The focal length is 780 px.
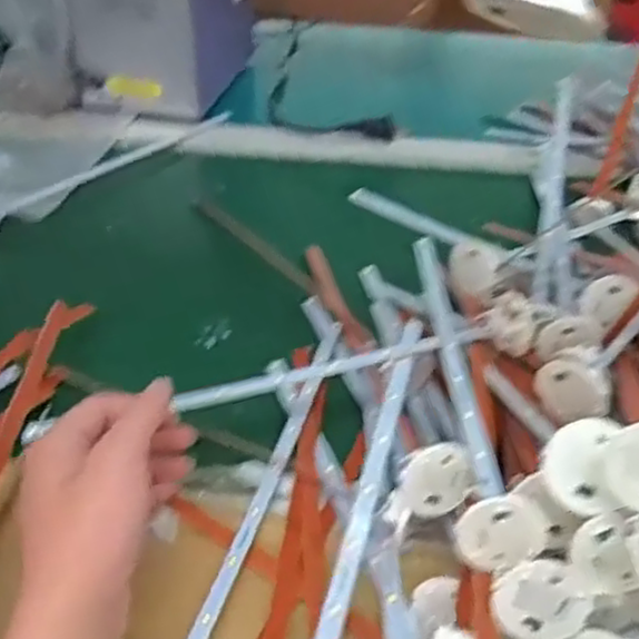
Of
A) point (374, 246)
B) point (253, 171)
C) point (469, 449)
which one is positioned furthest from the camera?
point (253, 171)

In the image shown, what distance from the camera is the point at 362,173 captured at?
762 mm

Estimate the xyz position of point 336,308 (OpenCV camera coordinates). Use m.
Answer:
(0.012, -0.008, 0.556)

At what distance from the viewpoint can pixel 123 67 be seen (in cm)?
77.3

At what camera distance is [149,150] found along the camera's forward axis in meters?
0.753

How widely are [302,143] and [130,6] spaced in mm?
206

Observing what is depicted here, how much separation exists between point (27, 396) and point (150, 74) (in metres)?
0.436

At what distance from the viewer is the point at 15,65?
31.70 inches

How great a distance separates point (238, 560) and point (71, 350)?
34.7 cm

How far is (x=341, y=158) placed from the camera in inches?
31.06

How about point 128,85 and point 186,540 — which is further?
point 128,85

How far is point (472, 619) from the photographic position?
32.9cm

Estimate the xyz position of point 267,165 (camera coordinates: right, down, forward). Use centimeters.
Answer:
(-5.1, -15.2, 76.9)

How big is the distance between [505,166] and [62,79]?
458 millimetres

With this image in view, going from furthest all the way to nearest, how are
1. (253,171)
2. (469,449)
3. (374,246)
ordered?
(253,171) > (374,246) > (469,449)

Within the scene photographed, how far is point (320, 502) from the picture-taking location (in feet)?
1.415

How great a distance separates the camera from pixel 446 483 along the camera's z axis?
389mm

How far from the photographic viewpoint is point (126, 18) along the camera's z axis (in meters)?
0.742

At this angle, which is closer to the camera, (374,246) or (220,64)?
(374,246)

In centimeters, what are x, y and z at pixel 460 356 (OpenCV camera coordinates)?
(8.3, 2.2, 46.3)

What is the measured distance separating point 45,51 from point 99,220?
218mm

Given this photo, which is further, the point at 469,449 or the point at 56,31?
the point at 56,31

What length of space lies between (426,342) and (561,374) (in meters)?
0.093
